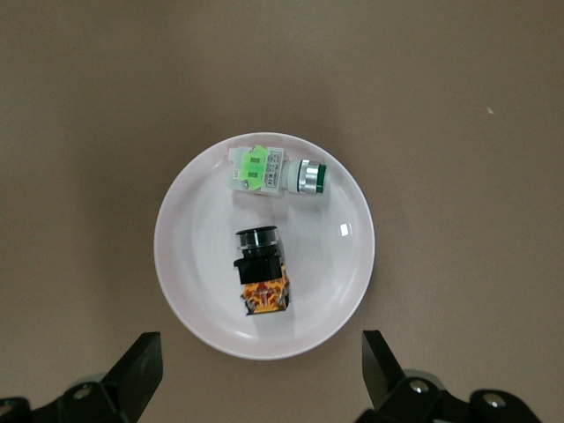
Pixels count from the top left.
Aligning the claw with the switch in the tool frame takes 0.2 in to the left and 0.0 in up.
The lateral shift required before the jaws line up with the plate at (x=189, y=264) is 2.8 in to the left.
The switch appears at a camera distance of 10.4 in.
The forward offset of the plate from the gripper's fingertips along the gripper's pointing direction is 5.4 in.
